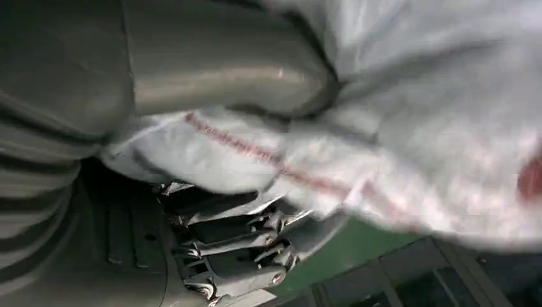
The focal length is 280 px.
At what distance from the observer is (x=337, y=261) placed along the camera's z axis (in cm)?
55.5

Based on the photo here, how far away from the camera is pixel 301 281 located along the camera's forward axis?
588mm

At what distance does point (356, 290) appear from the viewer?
2.27 metres

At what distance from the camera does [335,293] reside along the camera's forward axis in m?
2.31

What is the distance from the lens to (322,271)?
576mm

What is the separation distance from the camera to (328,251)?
51.1 cm

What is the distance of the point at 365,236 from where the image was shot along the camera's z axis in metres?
0.51
